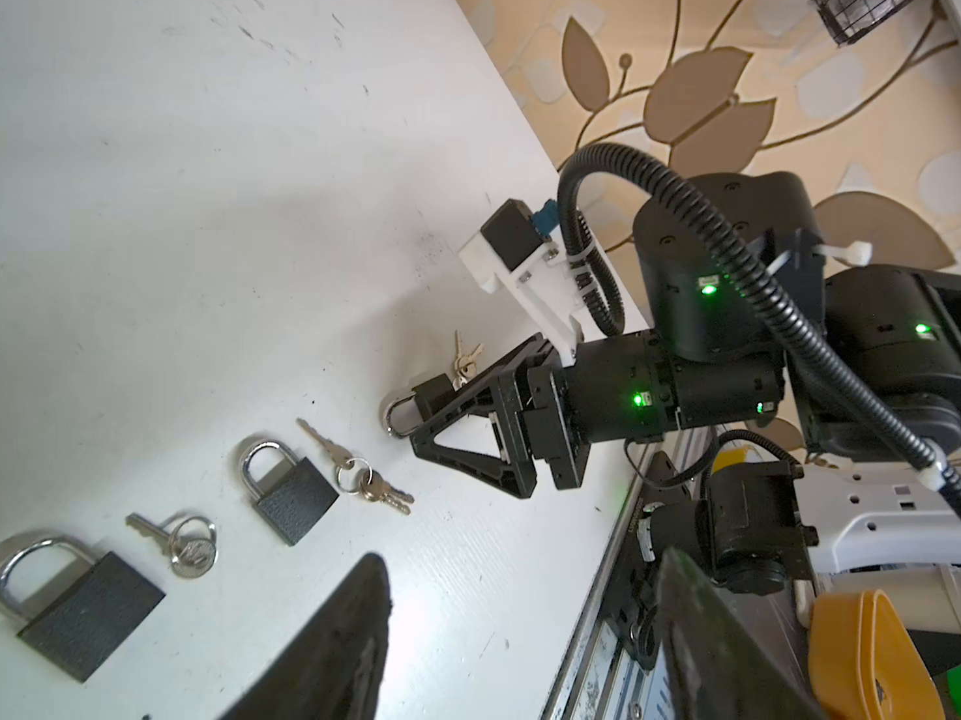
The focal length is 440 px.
If you scanned the image starting at its right edge, which would you reach last, the key at 374,487 or the dark lock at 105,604?

the dark lock

If this photo were flipped upside down, would the key at 374,487 appear above the dark lock?

no

If this photo were flipped vertically, top to bottom, would the key at 374,487 be on the right or left side of the dark lock?

right

Using a camera frame where z increases straight out from the lens, is the z value of the key at 374,487 smaller than that of the dark lock?

no

With y measured upward from the image's bottom edge, is the y of the dark lock greater than the y of the key at 374,487?

no

